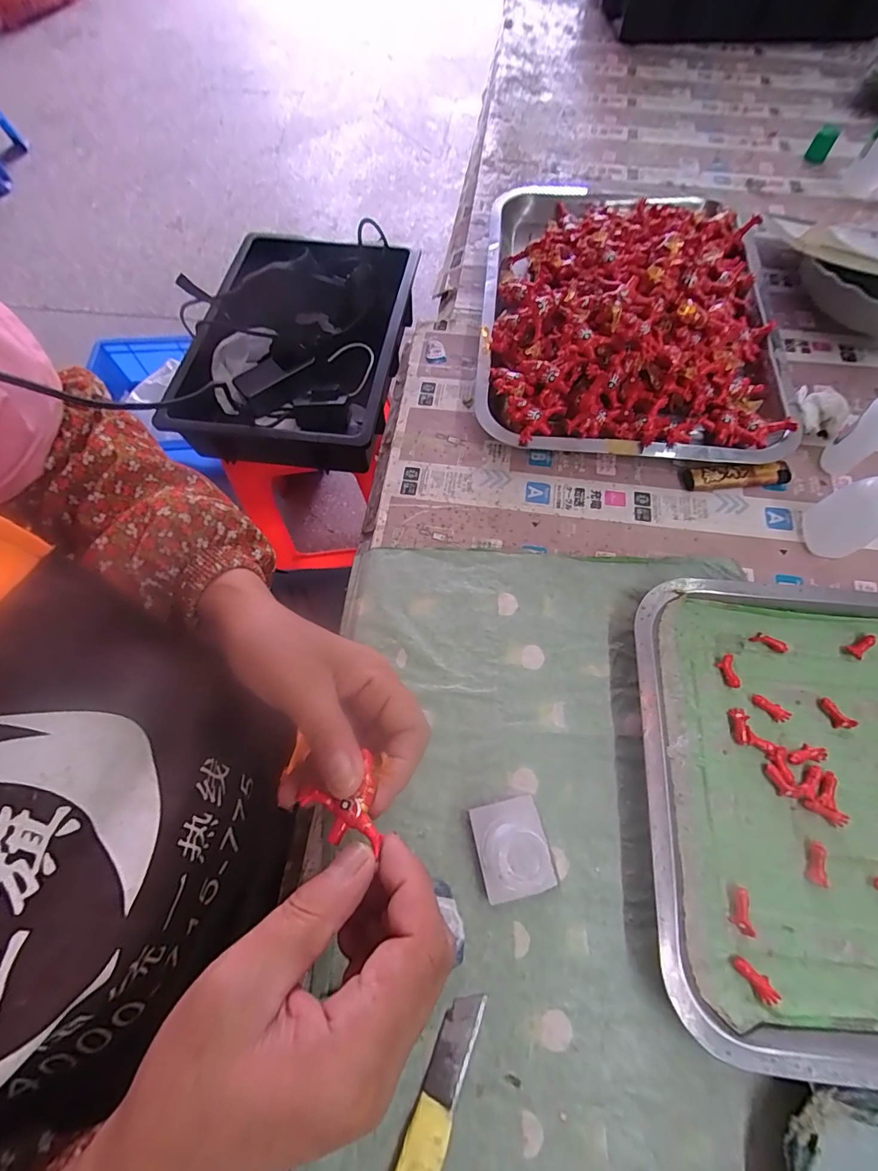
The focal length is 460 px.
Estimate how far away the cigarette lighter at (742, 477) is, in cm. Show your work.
Opposite edges: (680, 480), (791, 474)
Physical size ≈ 9.0 cm
Size in pixels = √((791 - 680)² + (480 - 474)²) = 111 px
Depth = focal length × physical size / size in pixels = 460 × 9.0 / 111 = 37.3 cm
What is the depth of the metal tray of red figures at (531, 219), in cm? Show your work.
Opposite edges: (476, 352), (781, 352)
Physical size ≈ 27.6 cm
Size in pixels = 781 - 476 = 305 px
Depth = focal length × physical size / size in pixels = 460 × 27.6 / 305 = 41.6 cm
